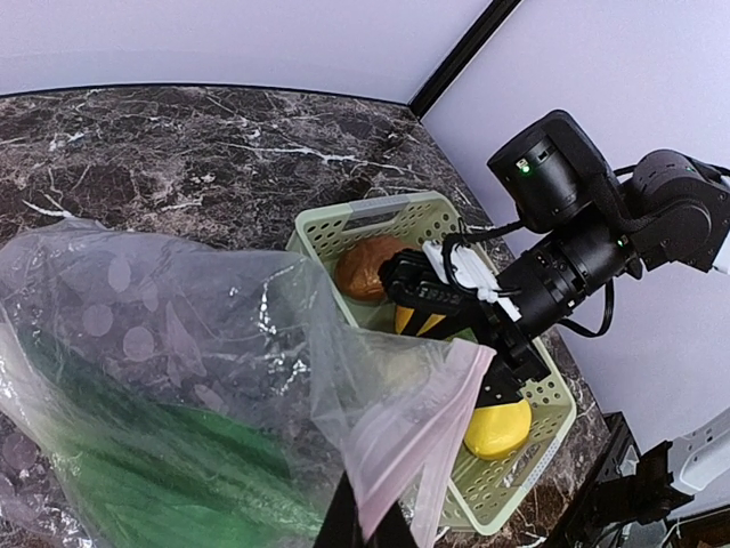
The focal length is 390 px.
What is the true 3D distance from the zip-top bag at x=171, y=331 to the long green vegetable at x=137, y=474? Roughly is fine. Reply in plain English.
Straight-line distance, the zip-top bag at x=171, y=331 to the long green vegetable at x=137, y=474: 11 centimeters.
Is the long green vegetable at x=137, y=474 nearer than 30 centimeters to the camera or not? (yes/no)
Yes.
How far off is the zip-top bag at x=171, y=331 from whoever took this picture? Roughly is fine. Use a full sentence.
The picture puts the zip-top bag at x=171, y=331 at a depth of 27 centimeters.
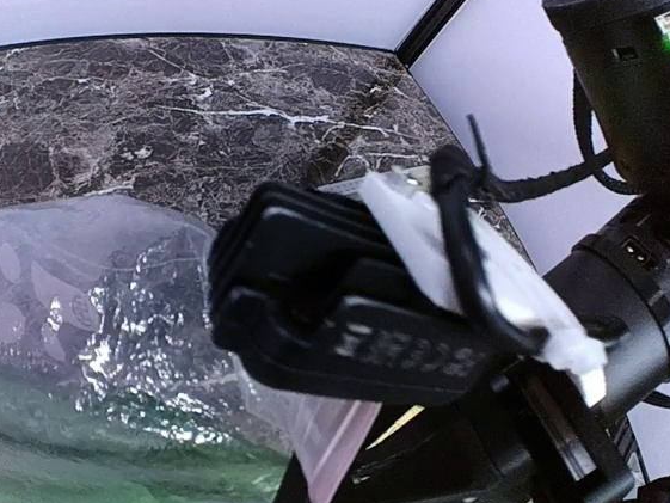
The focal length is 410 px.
What is the true 3D distance from the spot at x=370, y=348 to the spot at x=441, y=87? Roughly is fine. Reply in plain English.
Straight-line distance, the spot at x=370, y=348 to the spot at x=441, y=87: 69 centimeters.
Is the spot at x=601, y=80 nearer than 6 centimeters to the camera or not? (yes/no)
No.
How far off is the spot at x=14, y=240 from whoever took this picture? Roughly is fine. Use a full sentence.
The picture puts the spot at x=14, y=240 at a depth of 23 centimeters.
